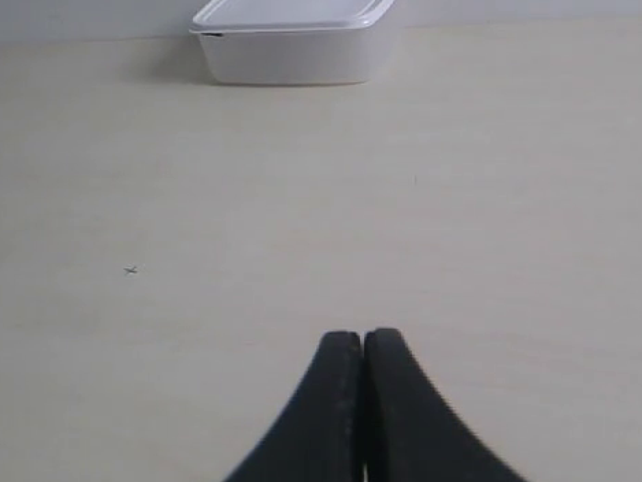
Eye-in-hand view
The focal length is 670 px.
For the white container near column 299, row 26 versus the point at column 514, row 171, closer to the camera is the point at column 514, row 171.
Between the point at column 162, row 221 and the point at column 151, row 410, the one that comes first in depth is the point at column 151, row 410.
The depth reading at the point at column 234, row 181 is 0.520 m.
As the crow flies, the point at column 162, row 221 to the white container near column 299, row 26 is 0.218 m.
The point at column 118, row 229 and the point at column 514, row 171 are 0.286 m apart.
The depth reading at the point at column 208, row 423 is 0.348 m.
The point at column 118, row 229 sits 0.498 m from the camera.
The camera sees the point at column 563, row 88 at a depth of 0.538 m.
